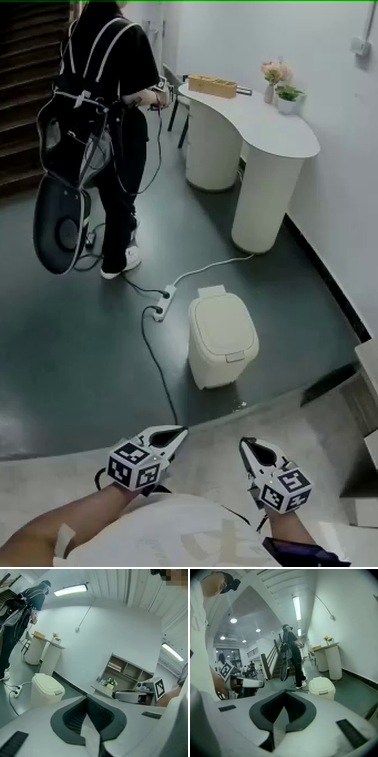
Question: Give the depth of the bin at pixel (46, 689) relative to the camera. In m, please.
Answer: It's about 0.35m away.

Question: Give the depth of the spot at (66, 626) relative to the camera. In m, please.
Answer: It's about 1.59m away.

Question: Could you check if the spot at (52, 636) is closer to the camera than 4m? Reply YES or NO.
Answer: YES

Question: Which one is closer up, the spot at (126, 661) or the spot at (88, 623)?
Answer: The spot at (126, 661) is in front.

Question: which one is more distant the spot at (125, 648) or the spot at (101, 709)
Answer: The spot at (125, 648) lies farther out.

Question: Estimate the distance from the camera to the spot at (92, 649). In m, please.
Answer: Close to 1.40m.

